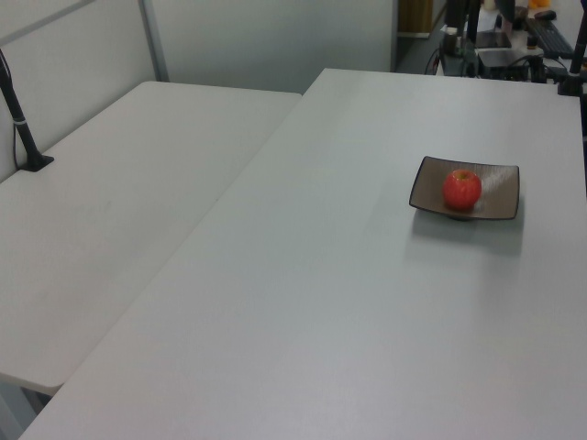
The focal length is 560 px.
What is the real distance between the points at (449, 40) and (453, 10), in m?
0.048
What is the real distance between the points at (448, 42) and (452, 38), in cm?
1.0
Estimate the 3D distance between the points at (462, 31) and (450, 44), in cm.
9.9
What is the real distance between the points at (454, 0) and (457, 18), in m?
0.029
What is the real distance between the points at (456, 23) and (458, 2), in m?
0.032
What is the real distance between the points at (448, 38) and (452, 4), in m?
0.059
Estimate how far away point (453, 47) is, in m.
0.947
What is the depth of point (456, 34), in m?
0.936
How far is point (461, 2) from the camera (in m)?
0.889
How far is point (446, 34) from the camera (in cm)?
94.2
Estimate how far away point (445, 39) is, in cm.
94.7
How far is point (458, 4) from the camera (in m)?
0.892
